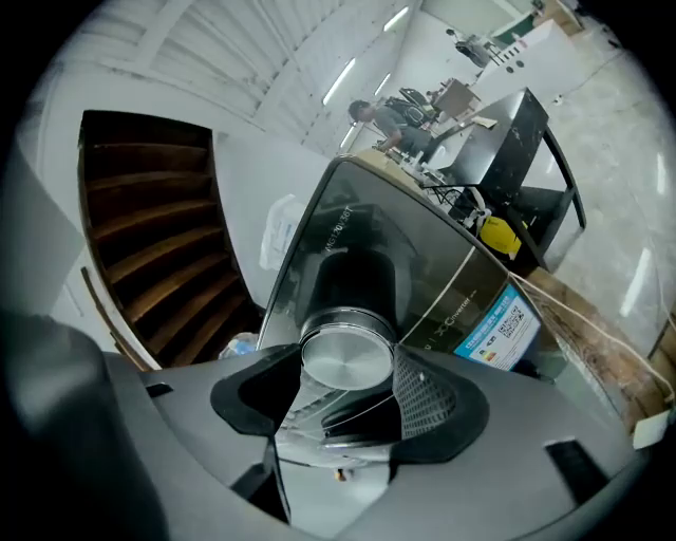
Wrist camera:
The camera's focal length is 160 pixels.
distance between the spot at (461,239) and the round silver dial @ (342,353): 3.7 inches
measured depth of the spot at (254,256): 63.7 inches
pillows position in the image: no pillows visible
